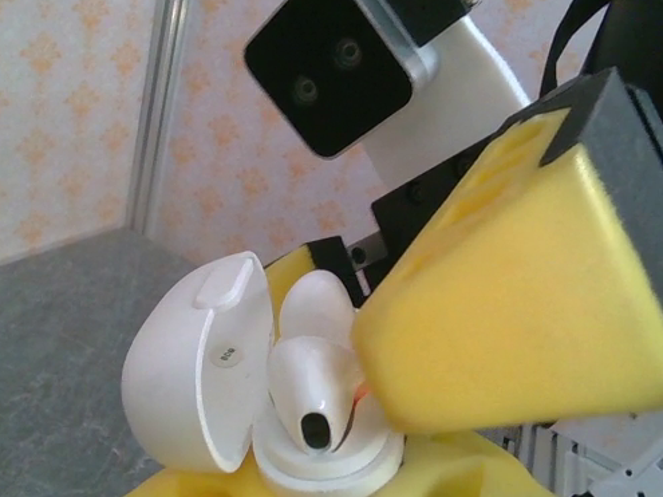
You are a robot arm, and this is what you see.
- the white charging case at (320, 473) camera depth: 2.6 inches
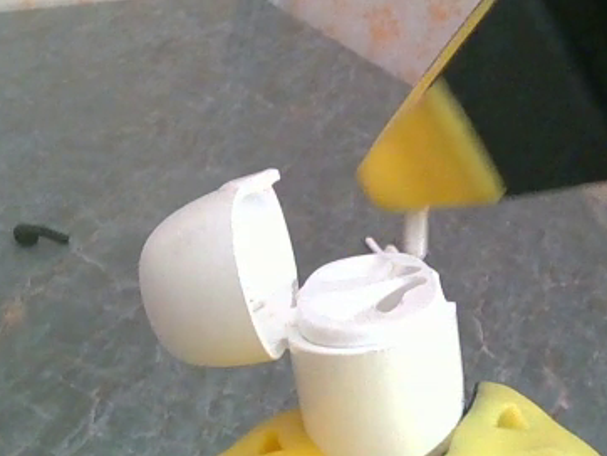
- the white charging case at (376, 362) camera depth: 2.8 inches
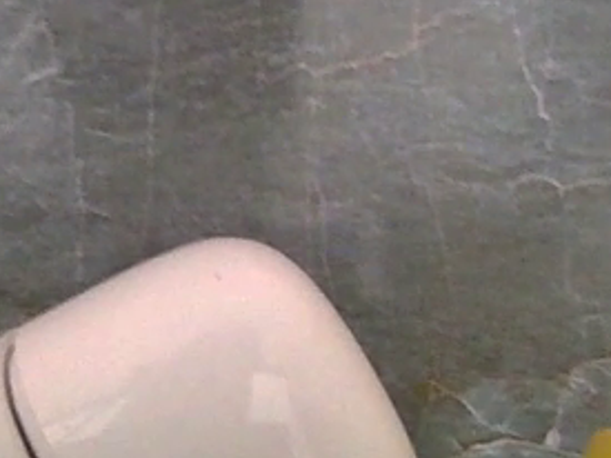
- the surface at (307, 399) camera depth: 3.4 inches
